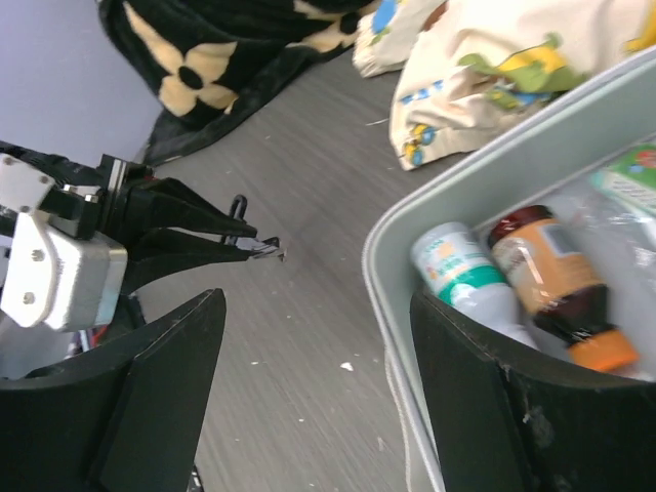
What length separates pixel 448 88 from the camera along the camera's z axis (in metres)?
0.285

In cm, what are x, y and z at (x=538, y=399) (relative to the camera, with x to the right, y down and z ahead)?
(3.4, 2.3, 6.3)

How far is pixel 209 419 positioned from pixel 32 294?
28.4 cm

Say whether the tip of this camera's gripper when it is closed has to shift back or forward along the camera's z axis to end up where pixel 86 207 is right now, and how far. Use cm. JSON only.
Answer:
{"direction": "forward", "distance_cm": 2.0}

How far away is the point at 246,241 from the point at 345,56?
279 mm

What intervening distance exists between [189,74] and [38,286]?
1.354ft

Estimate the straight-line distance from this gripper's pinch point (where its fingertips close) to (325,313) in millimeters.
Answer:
223

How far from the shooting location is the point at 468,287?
249mm

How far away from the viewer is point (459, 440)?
99 mm

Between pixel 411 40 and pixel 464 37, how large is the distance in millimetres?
97

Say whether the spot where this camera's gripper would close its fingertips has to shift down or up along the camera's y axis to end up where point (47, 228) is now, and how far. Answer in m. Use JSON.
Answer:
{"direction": "up", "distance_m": 0.027}

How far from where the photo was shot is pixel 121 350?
3.48 inches

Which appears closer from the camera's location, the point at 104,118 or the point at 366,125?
the point at 366,125

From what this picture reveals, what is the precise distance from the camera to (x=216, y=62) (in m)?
0.485

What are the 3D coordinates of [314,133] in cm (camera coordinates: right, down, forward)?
(-1.0, -13.4, 46.0)

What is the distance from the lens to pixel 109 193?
219mm

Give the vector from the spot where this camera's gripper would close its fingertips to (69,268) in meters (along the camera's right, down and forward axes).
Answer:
(-0.102, -0.011, 0.015)

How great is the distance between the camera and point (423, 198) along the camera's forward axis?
0.254 meters

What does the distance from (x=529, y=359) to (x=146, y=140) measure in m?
0.827

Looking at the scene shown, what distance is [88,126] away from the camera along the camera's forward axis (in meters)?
0.715

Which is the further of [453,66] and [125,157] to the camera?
[125,157]

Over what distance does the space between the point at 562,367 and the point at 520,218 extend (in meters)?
0.189

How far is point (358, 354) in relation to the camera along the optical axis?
0.336 meters

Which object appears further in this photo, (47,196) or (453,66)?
(453,66)

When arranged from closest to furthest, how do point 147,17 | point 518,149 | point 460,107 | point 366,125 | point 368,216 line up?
point 518,149 → point 460,107 → point 368,216 → point 366,125 → point 147,17

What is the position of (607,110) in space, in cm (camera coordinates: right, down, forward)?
(16.0, -7.9, 22.3)

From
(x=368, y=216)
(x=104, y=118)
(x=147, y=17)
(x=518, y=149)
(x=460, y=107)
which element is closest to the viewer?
(x=518, y=149)
